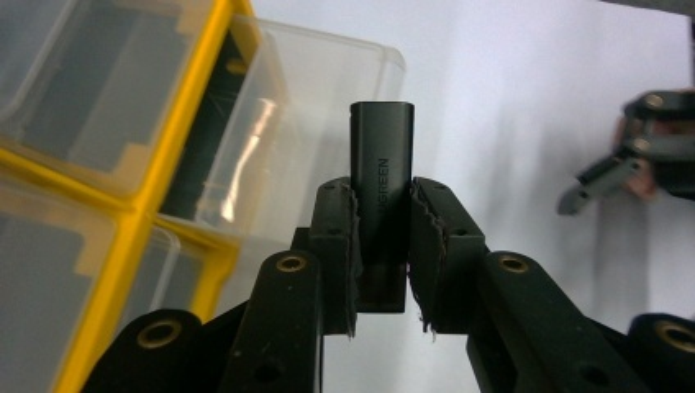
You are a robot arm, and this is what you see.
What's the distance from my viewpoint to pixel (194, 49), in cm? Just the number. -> 16.9
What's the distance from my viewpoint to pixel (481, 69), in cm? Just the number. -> 30.4
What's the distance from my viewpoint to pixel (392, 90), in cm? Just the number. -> 18.7
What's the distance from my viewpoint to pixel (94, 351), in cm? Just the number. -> 13.6
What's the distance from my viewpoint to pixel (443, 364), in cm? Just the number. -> 23.9
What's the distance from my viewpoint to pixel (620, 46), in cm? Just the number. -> 30.9
